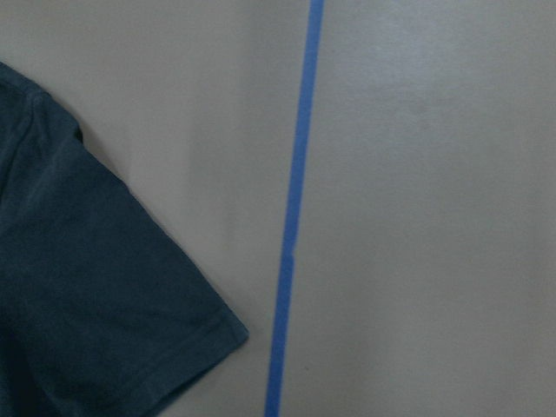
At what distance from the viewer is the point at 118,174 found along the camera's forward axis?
0.303 m

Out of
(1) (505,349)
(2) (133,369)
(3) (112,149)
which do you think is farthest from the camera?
(3) (112,149)

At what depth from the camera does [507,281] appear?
25.6cm

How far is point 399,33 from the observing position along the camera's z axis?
283mm

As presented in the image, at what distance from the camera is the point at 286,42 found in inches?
11.58

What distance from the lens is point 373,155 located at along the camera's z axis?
276mm

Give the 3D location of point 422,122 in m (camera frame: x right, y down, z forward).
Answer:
(0.098, -0.058, 0.274)

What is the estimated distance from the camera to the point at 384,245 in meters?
0.269

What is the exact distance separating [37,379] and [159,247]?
13.2 cm

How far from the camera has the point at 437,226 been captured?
26.5 centimetres

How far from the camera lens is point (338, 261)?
272 mm

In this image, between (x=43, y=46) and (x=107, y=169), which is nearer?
(x=107, y=169)

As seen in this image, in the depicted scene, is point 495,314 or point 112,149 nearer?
point 495,314

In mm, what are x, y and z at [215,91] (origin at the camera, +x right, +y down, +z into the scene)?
(-48, -86, 298)

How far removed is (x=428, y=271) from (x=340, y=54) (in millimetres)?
163

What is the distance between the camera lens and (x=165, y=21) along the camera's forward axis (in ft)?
1.019

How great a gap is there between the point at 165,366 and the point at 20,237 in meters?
0.150

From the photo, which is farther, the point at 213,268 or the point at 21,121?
the point at 21,121

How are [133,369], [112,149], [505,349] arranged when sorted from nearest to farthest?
1. [505,349]
2. [133,369]
3. [112,149]

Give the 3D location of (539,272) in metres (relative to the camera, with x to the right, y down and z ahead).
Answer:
(0.165, 0.041, 0.254)

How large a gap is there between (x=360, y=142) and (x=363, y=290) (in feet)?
0.331

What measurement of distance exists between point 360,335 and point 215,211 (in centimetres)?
13.0

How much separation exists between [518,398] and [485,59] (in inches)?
8.68
